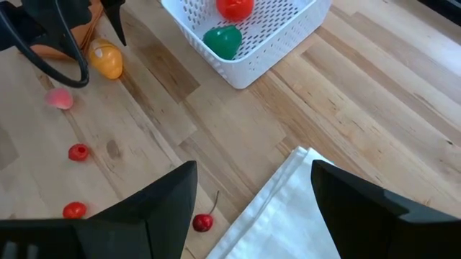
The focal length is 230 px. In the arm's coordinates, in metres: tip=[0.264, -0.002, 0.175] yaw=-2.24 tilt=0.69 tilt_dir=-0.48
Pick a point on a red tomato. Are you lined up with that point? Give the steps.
Red tomato: at (233, 14)
Spot straight below the gripper: (268, 192)
Gap right in the image ~ -0.038 m
Gap up in the image ~ 0.244 m
Image right, in the arm's axes = (cos(yaw), sin(yaw)) = (cos(-2.24), sin(-2.24)) = (-0.620, -0.784)
Image up, in the arm's axes = (-sin(yaw), cos(yaw)) = (0.784, -0.620)
Move = gap right * image right + gap up * image up = -0.038 * (-0.620, -0.784) + 0.244 * (0.784, -0.620) = (0.215, -0.121) m
Goal = tip + move = (0.264, -0.002) + (0.215, -0.121) = (0.479, -0.123) m
Distance to move = sqrt(0.215**2 + (-0.121)**2) = 0.247 m
Lined up (within 0.02 m)? 0.247 >= 0.02, so no
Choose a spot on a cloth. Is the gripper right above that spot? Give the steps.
Cloth: at (279, 230)
Spot straight below the gripper: (268, 192)
Gap right in the image ~ 0.010 m
Gap up in the image ~ -0.042 m
Image right, in the arm's axes = (cos(yaw), sin(yaw)) = (cos(-2.24), sin(-2.24)) = (-0.620, -0.784)
Image up, in the arm's axes = (-sin(yaw), cos(yaw)) = (0.784, -0.620)
Move = gap right * image right + gap up * image up = 0.010 * (-0.620, -0.784) + (-0.042) * (0.784, -0.620) = (-0.039, 0.018) m
Goal = tip + move = (0.264, -0.002) + (-0.039, 0.018) = (0.225, 0.016) m
Distance to move = sqrt((-0.039)**2 + 0.018**2) = 0.043 m
Lined up (within 0.02 m)? 0.043 >= 0.02, so no
